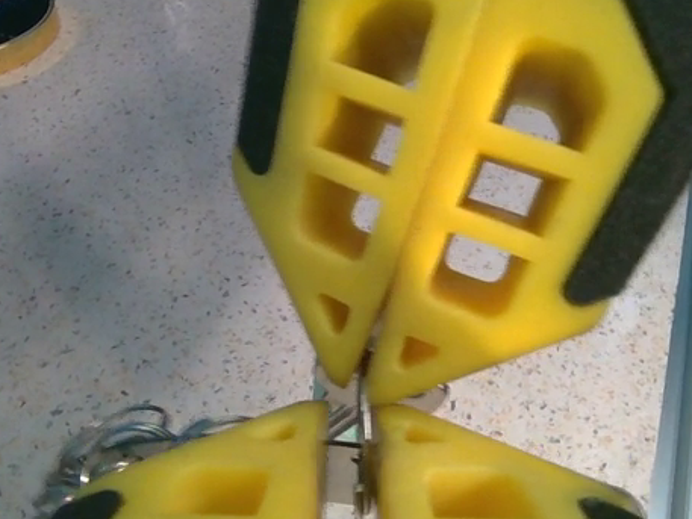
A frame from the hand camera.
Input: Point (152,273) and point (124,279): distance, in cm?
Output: 1.4 cm
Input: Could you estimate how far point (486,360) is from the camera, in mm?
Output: 77 mm
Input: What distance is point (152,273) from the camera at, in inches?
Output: 12.7 in
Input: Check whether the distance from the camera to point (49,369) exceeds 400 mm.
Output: no
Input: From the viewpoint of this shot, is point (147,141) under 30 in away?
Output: yes
